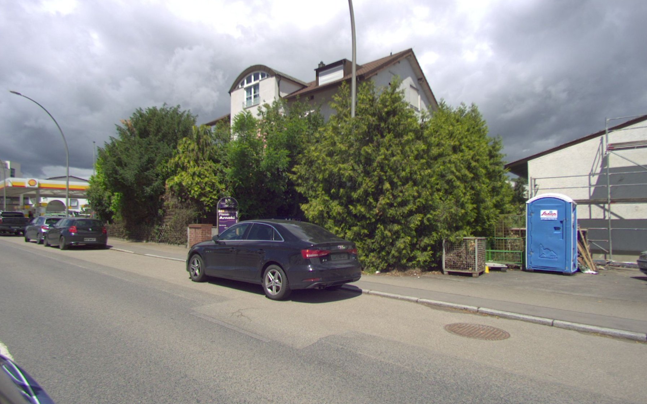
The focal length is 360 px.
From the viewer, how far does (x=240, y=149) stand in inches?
580

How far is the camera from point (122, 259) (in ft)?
41.8

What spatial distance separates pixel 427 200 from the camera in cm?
941

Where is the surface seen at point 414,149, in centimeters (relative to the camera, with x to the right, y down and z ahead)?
(234, -131, 942)

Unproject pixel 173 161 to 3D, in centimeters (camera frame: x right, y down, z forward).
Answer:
(-758, -200, 1807)

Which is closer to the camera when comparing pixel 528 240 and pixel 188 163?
pixel 528 240

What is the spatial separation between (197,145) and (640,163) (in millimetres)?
17894

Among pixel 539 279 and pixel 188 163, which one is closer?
pixel 539 279

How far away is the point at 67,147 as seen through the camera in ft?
89.0

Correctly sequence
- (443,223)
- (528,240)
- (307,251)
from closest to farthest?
1. (307,251)
2. (443,223)
3. (528,240)

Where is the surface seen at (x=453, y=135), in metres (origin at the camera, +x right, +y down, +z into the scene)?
(4.62, -2.29, 12.99)

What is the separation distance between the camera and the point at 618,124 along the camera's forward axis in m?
14.4

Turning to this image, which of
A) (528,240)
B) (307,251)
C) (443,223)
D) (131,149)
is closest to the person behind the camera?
(307,251)

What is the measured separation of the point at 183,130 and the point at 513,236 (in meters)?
15.8

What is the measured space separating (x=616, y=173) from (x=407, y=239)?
1020cm

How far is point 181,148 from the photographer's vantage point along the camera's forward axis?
17028 mm

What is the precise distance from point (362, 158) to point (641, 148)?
12.0 m

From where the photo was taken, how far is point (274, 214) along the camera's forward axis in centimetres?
1847

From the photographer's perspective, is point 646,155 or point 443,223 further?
point 646,155

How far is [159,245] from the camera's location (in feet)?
57.5

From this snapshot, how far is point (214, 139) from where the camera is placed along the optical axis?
18143 mm

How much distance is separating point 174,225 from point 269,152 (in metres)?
5.50

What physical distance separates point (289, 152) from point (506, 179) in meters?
9.17
